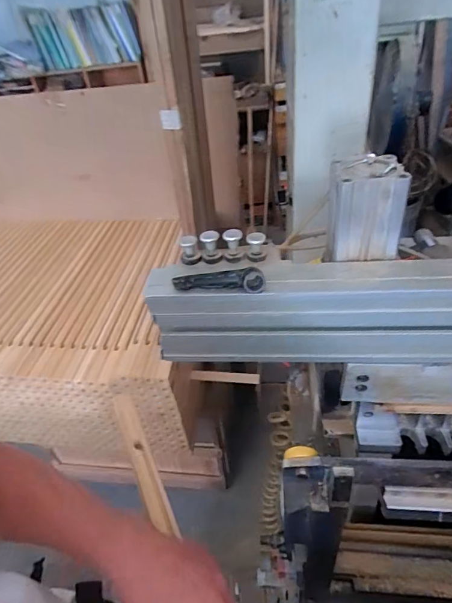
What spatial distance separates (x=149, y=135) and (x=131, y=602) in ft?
3.463

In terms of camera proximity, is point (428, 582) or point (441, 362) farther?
point (428, 582)

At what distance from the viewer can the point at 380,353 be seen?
1.334 ft

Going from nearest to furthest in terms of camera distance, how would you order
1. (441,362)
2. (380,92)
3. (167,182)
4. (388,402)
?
(441,362), (388,402), (167,182), (380,92)

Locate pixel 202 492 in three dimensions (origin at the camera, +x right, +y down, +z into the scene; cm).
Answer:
(-8.8, 71.6, 146.2)

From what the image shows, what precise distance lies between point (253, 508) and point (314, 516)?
2.719 feet

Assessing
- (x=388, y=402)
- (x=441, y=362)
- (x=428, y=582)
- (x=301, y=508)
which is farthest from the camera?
(x=428, y=582)

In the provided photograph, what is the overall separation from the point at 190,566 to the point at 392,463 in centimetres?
28.8

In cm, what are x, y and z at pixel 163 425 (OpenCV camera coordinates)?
(-13.3, 26.3, 82.2)

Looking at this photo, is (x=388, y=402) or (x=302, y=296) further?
(x=388, y=402)

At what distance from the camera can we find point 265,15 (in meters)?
2.259

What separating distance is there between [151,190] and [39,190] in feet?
1.545

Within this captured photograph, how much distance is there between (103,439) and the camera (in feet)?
2.996

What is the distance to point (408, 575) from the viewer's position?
79.9cm

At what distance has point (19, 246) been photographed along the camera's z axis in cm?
128.9

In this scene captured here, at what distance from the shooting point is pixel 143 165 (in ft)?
3.957

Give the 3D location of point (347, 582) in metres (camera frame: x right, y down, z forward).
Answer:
(0.253, 0.583, 0.822)

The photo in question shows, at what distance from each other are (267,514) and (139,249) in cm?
96.1

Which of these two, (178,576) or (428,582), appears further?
(428,582)

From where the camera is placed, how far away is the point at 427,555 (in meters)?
0.802

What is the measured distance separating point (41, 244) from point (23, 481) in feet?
3.495

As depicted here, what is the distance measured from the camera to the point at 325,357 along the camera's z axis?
41.7 centimetres

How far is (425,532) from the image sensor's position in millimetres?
849
